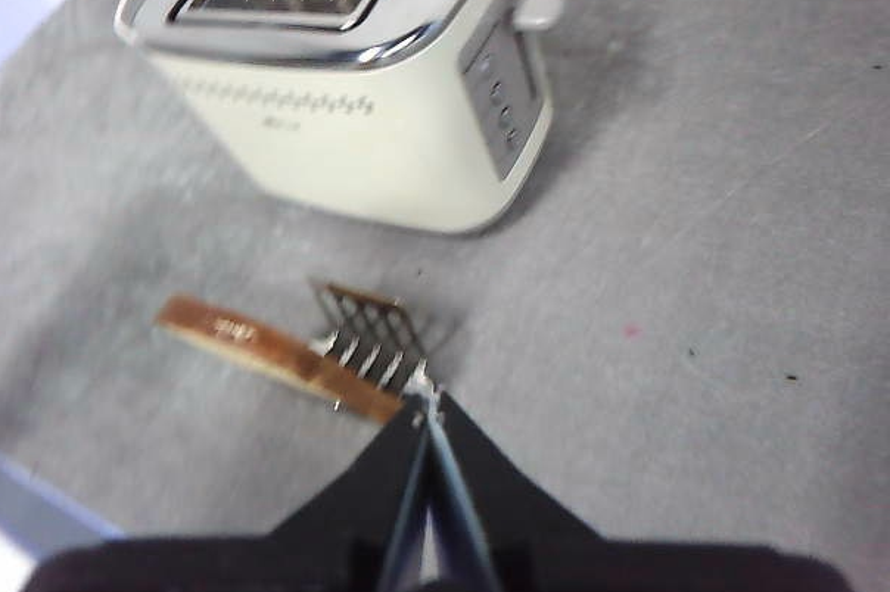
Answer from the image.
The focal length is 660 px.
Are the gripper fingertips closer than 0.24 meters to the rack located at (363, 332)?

No

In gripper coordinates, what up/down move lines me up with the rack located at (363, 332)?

0.133 meters down.

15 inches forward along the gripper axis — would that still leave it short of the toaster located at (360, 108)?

No

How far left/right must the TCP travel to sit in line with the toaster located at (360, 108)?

0.040 meters to the left.

